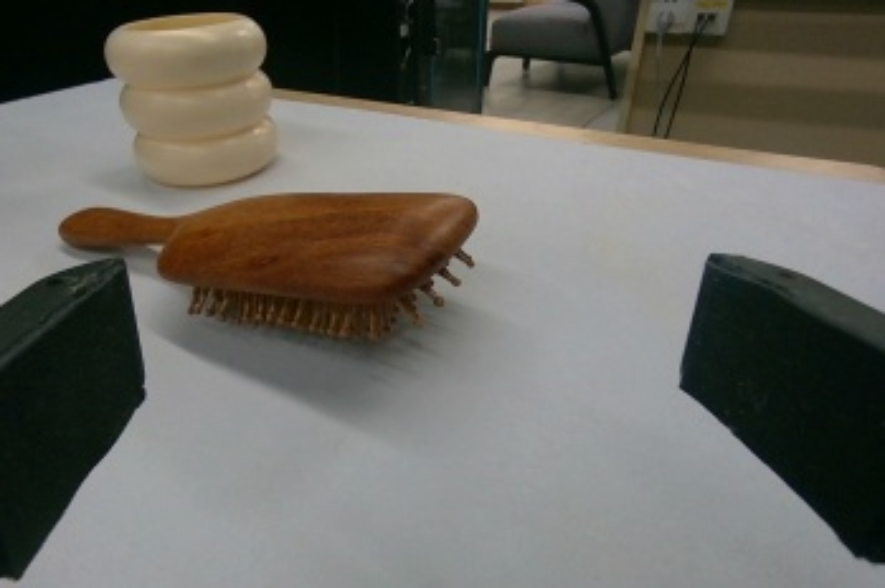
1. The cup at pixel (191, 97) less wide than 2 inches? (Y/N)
N
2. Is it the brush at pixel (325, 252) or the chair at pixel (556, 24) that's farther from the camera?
The chair
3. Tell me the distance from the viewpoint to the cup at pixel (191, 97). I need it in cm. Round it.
34 centimetres
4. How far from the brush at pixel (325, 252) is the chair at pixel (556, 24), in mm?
3380 millimetres
